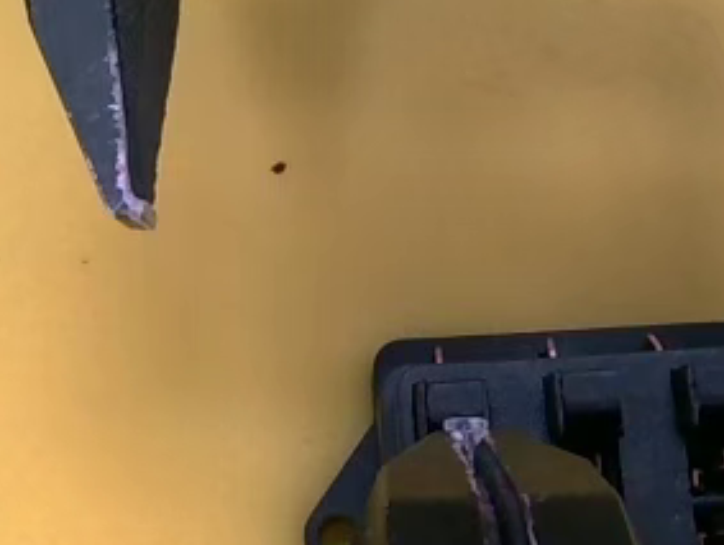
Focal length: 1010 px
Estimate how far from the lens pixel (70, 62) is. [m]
0.10
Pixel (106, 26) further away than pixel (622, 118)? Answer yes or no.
No
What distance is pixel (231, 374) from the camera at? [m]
0.13
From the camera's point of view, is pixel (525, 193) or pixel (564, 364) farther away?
pixel (525, 193)
